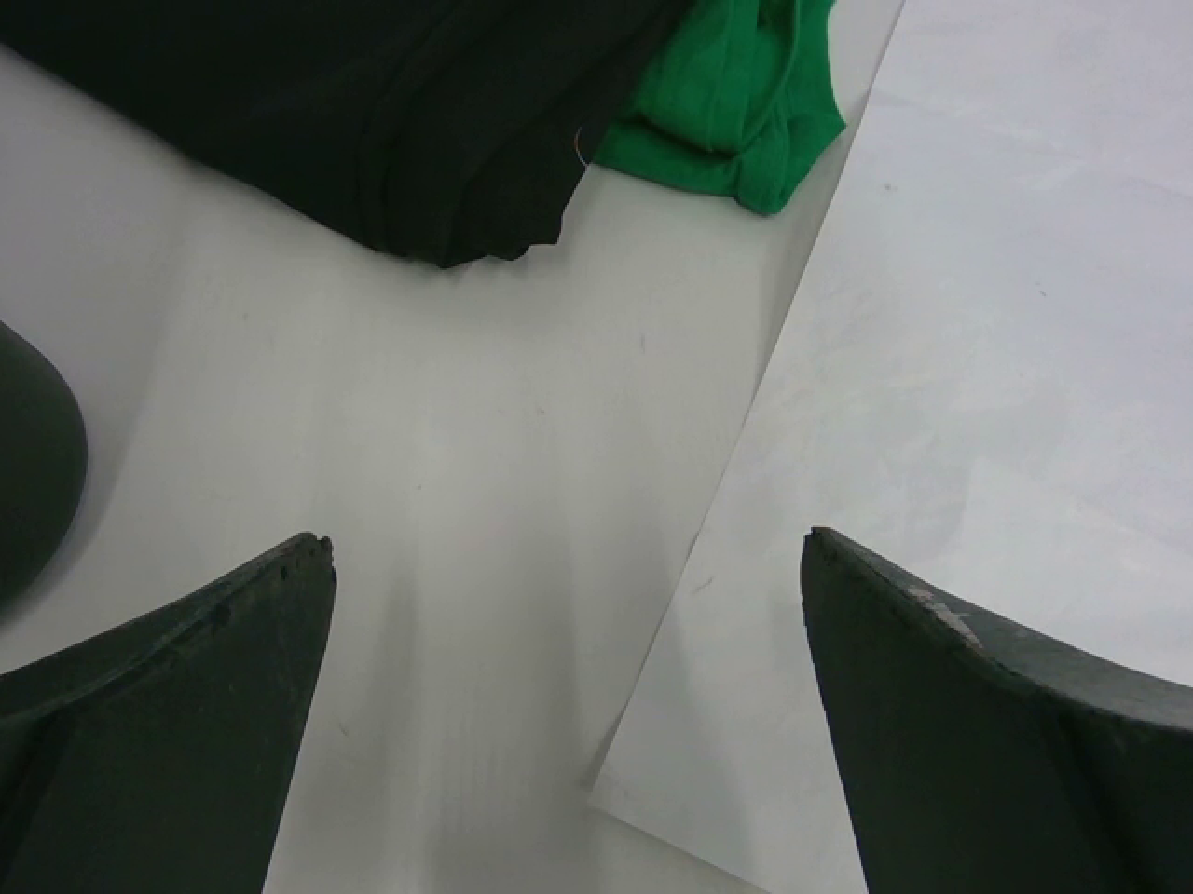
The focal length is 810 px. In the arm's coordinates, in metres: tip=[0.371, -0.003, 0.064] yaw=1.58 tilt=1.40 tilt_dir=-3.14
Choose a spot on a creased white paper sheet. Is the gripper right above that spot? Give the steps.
Creased white paper sheet: at (1054, 410)
Where the gripper would land: (564, 632)
Offset right in the image ≈ 0.139 m
Offset up in the image ≈ 0.063 m
Image right, in the arm's axes = (cos(yaw), sin(yaw)) = (cos(1.58), sin(1.58)) = (-0.009, 1.000)
Image up, in the arm's axes = (-sin(yaw), cos(yaw)) = (-1.000, -0.009)
Move = offset right × image right + offset up × image up = 0.139 × (-0.009, 1.000) + 0.063 × (-1.000, -0.009) = (-0.064, 0.138) m
New position = tip + move = (0.371, -0.003) + (-0.064, 0.138) = (0.307, 0.135) m
Distance to move = √((-0.064)² + 0.138²) = 0.152 m
Lined up (within 0.02 m)? 0.152 ≥ 0.02, so no
